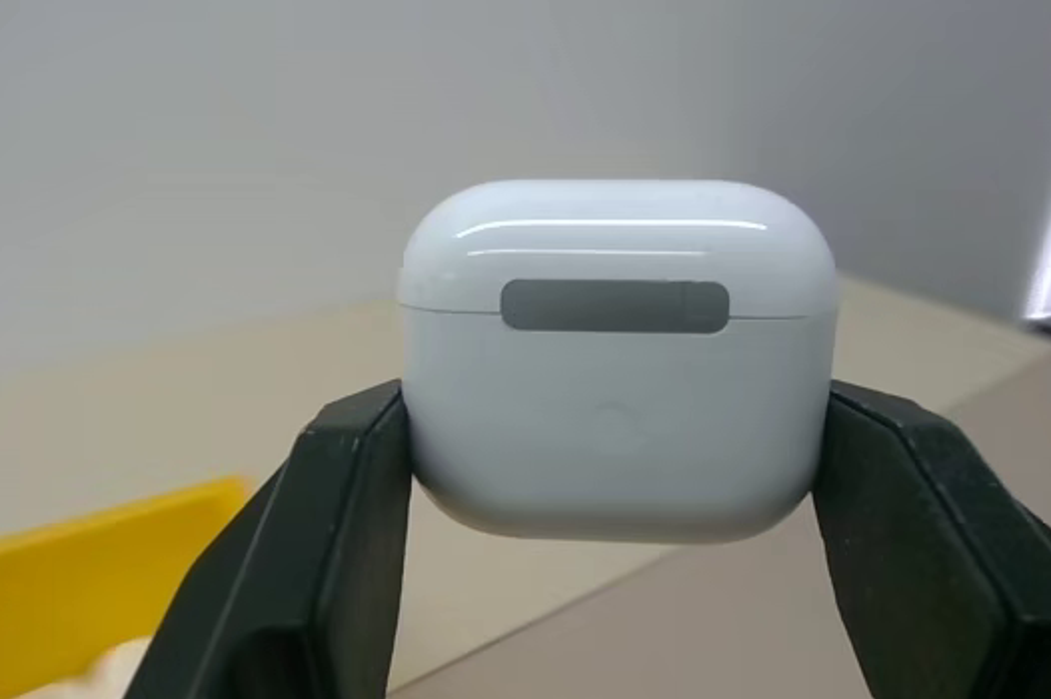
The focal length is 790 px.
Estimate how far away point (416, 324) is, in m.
0.088
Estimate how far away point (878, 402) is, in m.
0.088
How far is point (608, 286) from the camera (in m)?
0.083
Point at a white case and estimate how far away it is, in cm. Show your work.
Pixel: (622, 338)
Edge pixels: (406, 362), (830, 362)
Size in the image = 830 - 406 = 424 px
True size ≈ 4.7 cm
Distance = focal length * true size / size in the image = 790 * 4.7 / 424 = 8.8 cm
